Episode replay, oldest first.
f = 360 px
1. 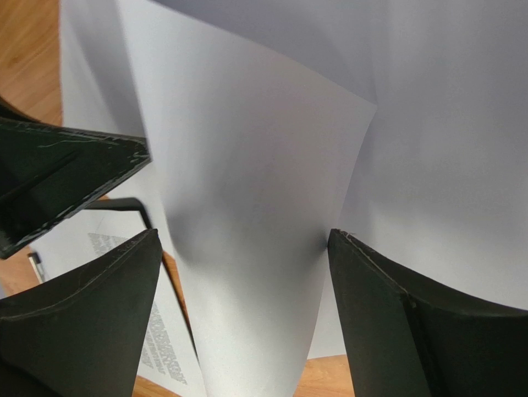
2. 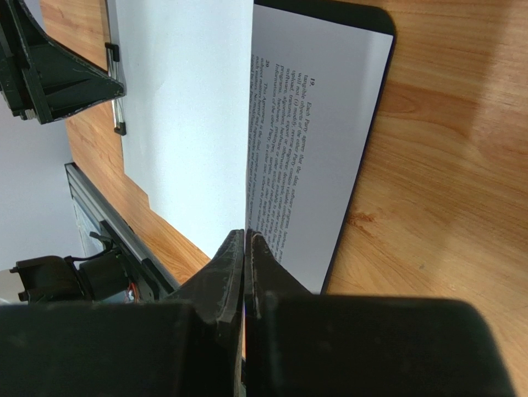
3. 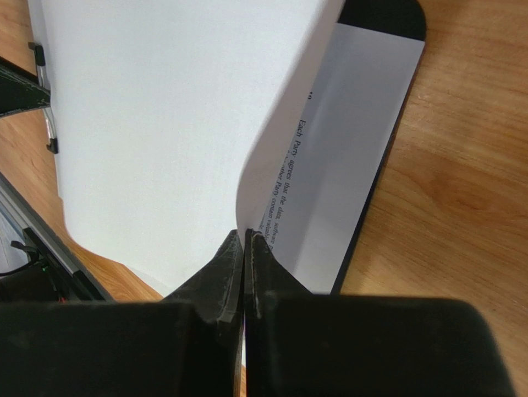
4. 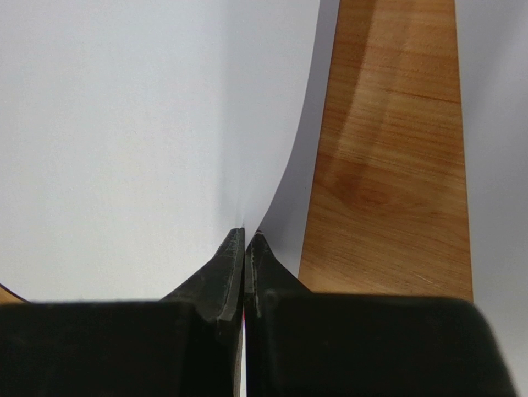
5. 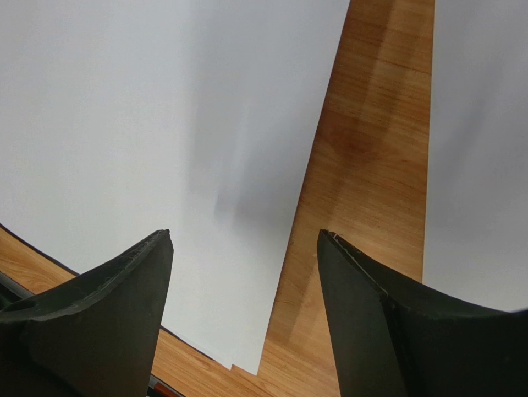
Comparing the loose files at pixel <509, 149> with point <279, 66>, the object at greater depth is point <279, 66>.
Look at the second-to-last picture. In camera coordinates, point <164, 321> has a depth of 32 mm.
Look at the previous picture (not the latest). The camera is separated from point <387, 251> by 132 mm.
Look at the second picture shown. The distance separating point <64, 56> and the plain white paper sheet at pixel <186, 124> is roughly 125 mm.
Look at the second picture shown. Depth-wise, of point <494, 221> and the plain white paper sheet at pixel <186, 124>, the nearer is point <494, 221>.
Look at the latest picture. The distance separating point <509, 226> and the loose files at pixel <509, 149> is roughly 32 mm.
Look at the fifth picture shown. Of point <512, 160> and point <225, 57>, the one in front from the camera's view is point <512, 160>.
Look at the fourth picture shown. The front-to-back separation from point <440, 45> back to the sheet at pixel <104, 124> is 67 mm.
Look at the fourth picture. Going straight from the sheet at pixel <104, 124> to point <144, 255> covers 74 mm.
